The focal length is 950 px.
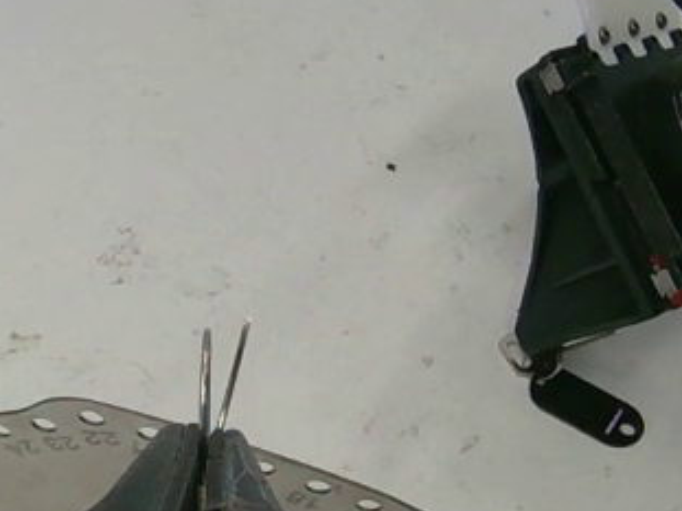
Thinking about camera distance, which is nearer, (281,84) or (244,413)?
(244,413)

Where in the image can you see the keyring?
(207, 387)

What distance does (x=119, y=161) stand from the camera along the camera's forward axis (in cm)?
51.4

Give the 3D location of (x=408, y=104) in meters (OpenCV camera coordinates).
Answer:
(0.036, -0.082, 0.541)

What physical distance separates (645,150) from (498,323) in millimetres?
123

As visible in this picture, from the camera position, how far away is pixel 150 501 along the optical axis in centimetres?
10.4

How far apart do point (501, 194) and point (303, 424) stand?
16.7 centimetres

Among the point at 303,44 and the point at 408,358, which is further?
the point at 303,44

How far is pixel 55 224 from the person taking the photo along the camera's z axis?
1.582 ft

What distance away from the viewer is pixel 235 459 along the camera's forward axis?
0.12 m

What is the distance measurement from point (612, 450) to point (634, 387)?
0.113 feet

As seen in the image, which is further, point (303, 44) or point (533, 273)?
point (303, 44)

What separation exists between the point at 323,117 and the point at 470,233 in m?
0.12

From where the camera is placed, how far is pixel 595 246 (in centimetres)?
36.4

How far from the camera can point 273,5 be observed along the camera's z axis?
0.61 meters

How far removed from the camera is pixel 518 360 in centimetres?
41.7

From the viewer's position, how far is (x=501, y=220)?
1.573ft

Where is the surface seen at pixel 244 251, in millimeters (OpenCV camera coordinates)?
(-48, -2, 468)
